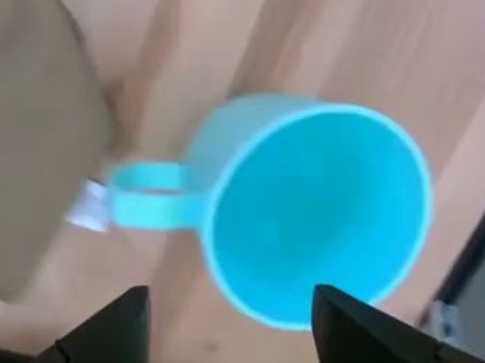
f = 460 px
Answer: to be horizontally centred in the photo, the blue mug moves left.
For the blue mug at pixel (346, 182) to end up where the handle at pixel (147, 209) is, the camera-frame move is 8.5 centimeters to the left, 1.4 centimeters down and 4.4 centimeters back.
